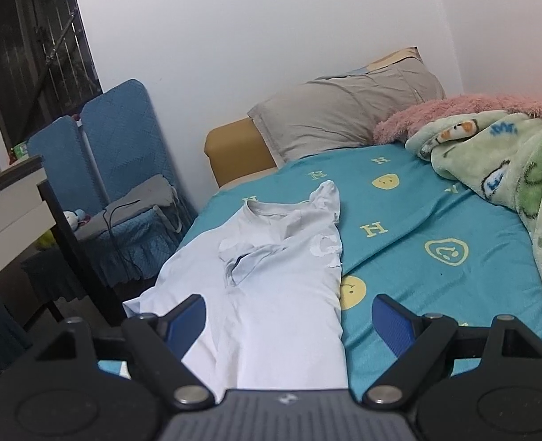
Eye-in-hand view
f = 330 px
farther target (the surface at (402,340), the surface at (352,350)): The surface at (352,350)
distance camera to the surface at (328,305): 15.4 inches
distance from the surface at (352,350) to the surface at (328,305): 2.7 inches
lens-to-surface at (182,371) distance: 2.6 inches
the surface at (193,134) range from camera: 53.6 inches
